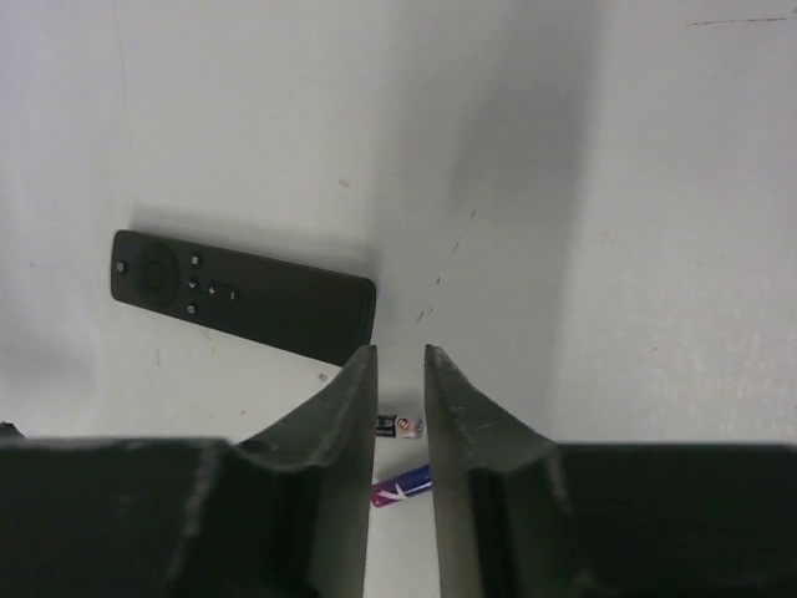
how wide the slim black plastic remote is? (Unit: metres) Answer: 0.038 m.
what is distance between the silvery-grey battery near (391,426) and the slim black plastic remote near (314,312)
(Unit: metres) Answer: 0.059 m.
